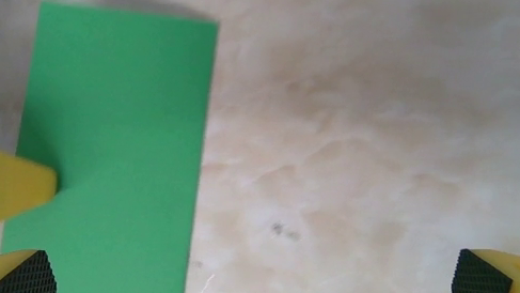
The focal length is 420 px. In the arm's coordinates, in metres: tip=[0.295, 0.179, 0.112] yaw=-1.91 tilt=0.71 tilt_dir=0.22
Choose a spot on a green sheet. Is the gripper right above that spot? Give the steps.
Green sheet: pixel (117, 93)
Spot straight below the gripper: (349, 218)
Gap right in the picture ≈ -0.124 m
Gap up in the picture ≈ 0.065 m
Picture right, in the arm's axes = (cos(yaw), sin(yaw)) = (cos(-1.91), sin(-1.91)) = (-0.333, -0.943)
Picture up, in the arm's axes = (-sin(yaw), cos(yaw)) = (0.943, -0.333)
Move = gap right * picture right + gap up * picture up = -0.124 * (-0.333, -0.943) + 0.065 * (0.943, -0.333) = (0.103, 0.095) m
New position = tip + move = (0.295, 0.179) + (0.103, 0.095) = (0.398, 0.274) m
Distance to move = sqrt(0.103^2 + 0.095^2) = 0.140 m
Lined up (within 0.02 m)? 0.140 >= 0.02, so no
